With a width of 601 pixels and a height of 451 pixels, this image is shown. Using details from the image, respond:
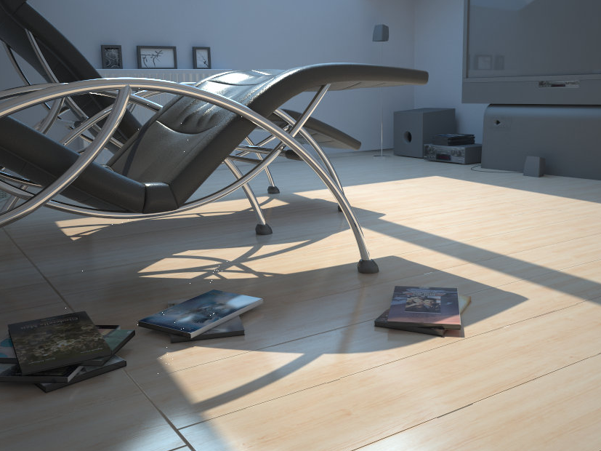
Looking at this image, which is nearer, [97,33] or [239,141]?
[239,141]

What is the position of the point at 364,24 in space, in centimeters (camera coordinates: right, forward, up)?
(59, 590, 186)

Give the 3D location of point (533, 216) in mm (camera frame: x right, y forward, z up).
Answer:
(1135, 3113, 44)

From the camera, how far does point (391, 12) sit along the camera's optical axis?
238 inches

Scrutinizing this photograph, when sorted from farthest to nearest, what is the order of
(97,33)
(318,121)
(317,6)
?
(317,6)
(97,33)
(318,121)

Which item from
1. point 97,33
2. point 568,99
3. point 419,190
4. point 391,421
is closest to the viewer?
point 391,421

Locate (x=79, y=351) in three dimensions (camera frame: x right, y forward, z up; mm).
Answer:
(-497, 1476, -284)

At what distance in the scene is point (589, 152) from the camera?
4247 mm

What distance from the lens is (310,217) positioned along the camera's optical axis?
10.6 ft

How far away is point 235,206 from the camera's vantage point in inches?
141

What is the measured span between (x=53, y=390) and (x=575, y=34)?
4.05m

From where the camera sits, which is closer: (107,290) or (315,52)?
(107,290)

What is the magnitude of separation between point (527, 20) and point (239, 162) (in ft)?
8.25

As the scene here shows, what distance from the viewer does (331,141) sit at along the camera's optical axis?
347cm

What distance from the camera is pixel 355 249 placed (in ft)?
8.39

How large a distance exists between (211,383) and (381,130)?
15.4ft

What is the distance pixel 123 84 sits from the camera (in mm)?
1696

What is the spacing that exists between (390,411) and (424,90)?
532cm

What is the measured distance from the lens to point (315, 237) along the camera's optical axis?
2790 millimetres

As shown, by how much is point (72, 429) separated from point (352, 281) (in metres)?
1.09

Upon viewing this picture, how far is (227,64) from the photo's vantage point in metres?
5.25

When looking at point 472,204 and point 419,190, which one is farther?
point 419,190

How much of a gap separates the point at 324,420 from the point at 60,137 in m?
3.98
